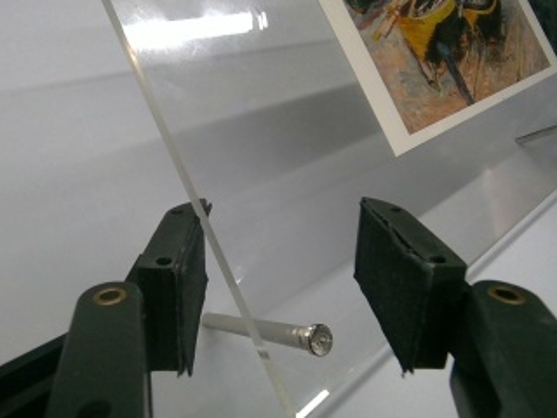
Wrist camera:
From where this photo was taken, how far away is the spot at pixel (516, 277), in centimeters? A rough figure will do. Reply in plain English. The spot at pixel (516, 277) sits about 23 cm away.
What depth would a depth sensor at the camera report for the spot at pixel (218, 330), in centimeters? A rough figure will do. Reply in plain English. Somewhere near 15 cm.
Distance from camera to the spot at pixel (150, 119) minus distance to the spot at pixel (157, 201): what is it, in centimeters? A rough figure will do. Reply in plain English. About 3 cm.
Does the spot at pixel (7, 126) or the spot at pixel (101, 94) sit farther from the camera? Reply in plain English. The spot at pixel (101, 94) is deeper.
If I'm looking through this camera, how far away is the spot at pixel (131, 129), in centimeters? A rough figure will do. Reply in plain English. The spot at pixel (131, 129) sits about 20 cm away.
